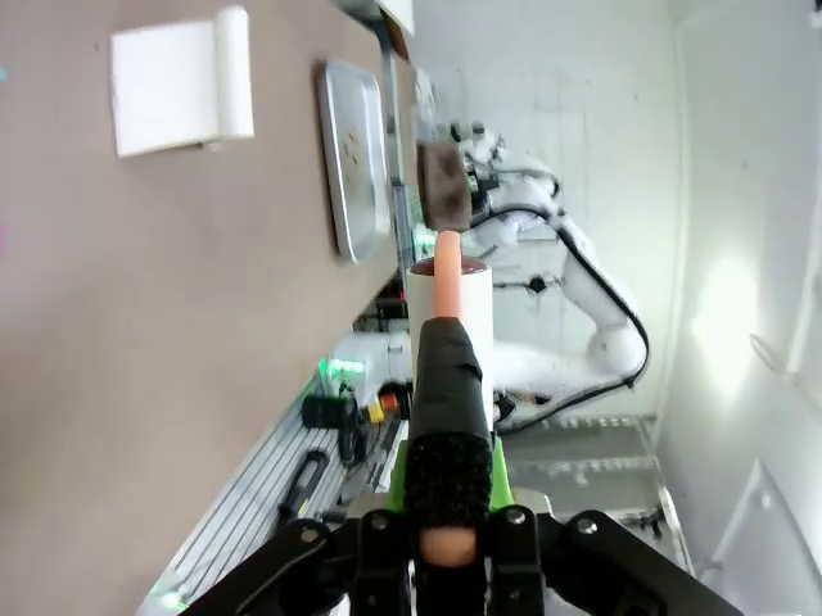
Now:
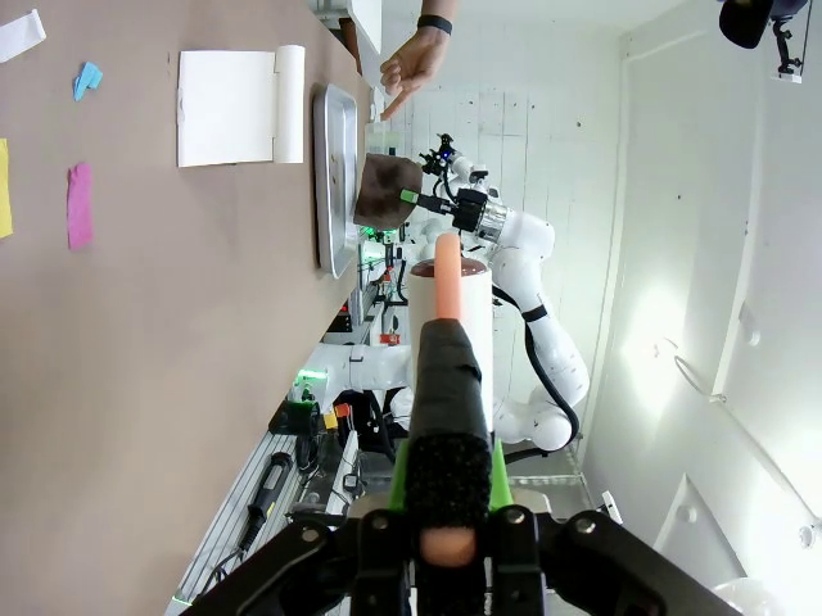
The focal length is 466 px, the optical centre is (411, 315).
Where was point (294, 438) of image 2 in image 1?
[336, 431]
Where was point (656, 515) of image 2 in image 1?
[730, 501]
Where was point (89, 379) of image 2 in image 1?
[16, 381]
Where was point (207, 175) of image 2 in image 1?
[164, 161]
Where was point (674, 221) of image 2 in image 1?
[740, 189]
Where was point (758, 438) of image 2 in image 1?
out of view
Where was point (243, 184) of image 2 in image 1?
[218, 168]
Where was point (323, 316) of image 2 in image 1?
[349, 305]
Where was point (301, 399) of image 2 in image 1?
[338, 392]
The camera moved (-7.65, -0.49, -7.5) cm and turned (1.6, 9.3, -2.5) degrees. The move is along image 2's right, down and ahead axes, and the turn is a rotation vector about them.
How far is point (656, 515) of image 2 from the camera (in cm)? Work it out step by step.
Match in image 1: (730, 501)
Lens distortion: too large to triangulate
Depth ≈ 278.4 cm
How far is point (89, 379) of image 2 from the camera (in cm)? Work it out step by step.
Match in image 1: (16, 381)
Lens distortion: too large to triangulate
Depth ≈ 24.7 cm
